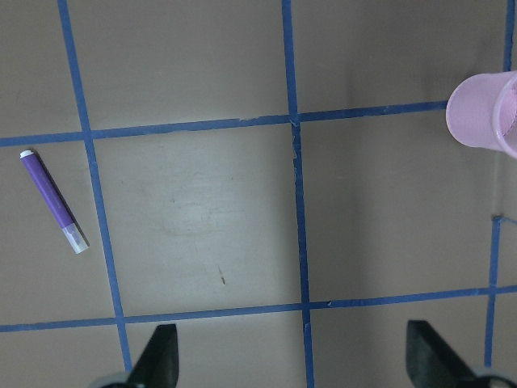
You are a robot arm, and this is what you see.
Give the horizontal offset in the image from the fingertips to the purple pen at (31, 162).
278 mm to the left
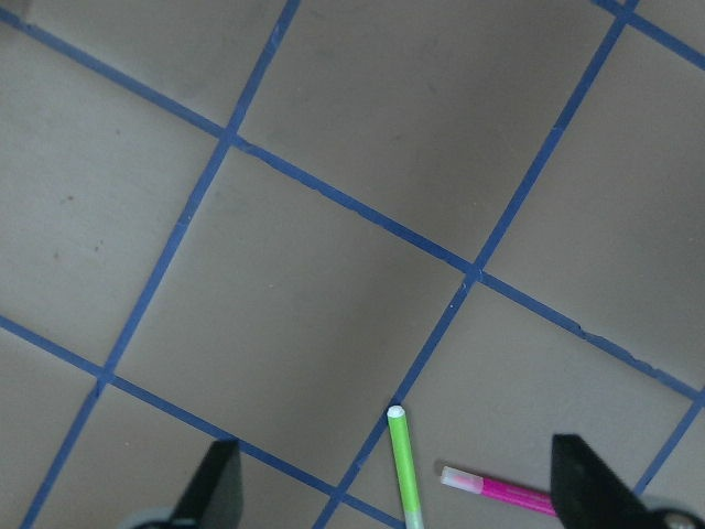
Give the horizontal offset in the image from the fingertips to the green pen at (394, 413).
22 mm to the right
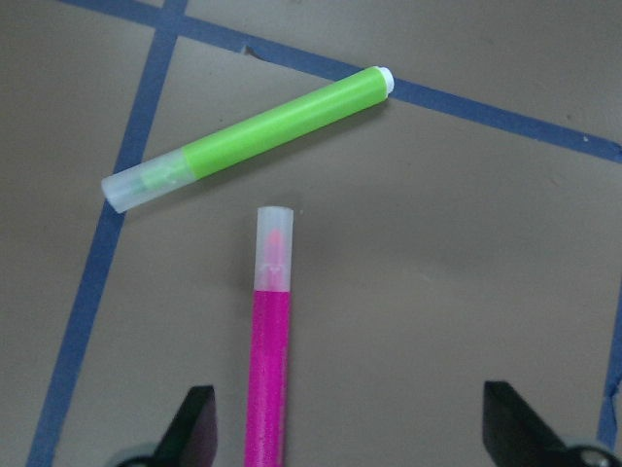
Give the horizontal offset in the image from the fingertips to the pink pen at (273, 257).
28 mm to the left
